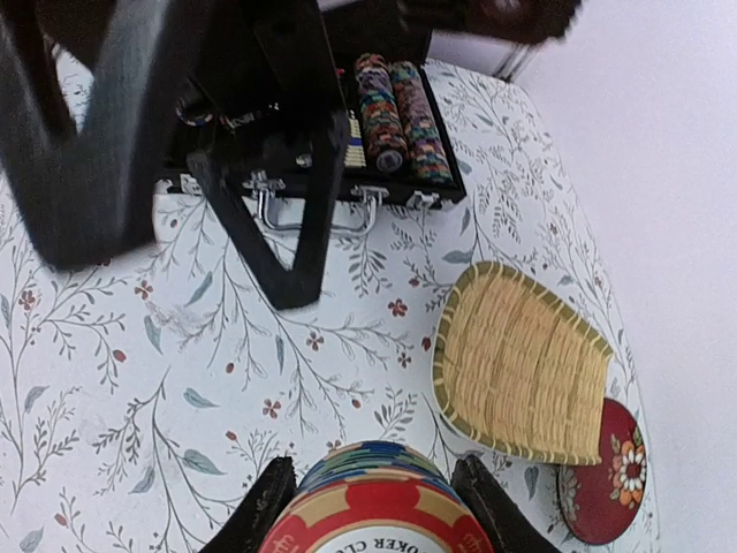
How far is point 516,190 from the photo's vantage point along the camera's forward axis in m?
0.462

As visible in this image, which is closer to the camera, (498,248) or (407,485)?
(407,485)

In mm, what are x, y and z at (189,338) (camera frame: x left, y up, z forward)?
(133, -47, 265)

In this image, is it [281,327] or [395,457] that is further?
[281,327]

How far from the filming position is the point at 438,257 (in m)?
0.373

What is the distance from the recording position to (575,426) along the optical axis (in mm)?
317

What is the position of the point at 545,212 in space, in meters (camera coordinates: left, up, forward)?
(-0.225, 0.079, 0.465)

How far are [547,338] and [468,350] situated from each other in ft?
0.310

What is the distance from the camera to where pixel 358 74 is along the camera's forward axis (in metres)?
0.402

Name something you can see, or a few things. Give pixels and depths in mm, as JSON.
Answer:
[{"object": "woven tray", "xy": [518, 363], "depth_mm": 345}, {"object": "floral cloth", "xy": [173, 380], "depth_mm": 249}]

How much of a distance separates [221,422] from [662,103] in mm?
581

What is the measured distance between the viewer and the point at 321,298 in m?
0.315

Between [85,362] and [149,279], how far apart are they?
81 millimetres

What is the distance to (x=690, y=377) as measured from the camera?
33.7cm

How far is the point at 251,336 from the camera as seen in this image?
28.2 cm

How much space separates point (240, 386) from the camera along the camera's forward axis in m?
0.264

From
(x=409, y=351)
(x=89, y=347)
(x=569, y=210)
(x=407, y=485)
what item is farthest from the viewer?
(x=569, y=210)

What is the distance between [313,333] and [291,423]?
0.235 feet
